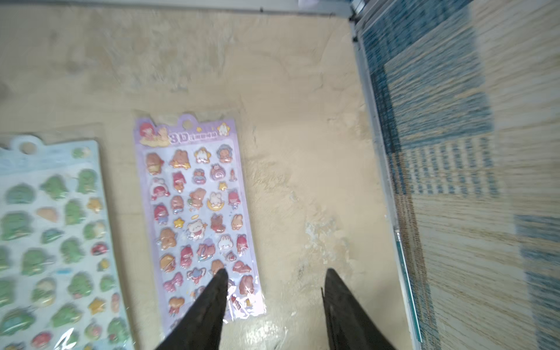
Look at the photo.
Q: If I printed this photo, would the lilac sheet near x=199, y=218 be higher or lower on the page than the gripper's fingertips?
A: higher
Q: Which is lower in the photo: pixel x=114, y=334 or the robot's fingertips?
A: pixel x=114, y=334
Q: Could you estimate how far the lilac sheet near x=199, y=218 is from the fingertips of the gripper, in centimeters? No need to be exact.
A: around 13 centimeters
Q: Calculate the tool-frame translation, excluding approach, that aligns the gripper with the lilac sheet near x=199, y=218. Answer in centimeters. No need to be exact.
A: left 8 centimeters, then down 4 centimeters
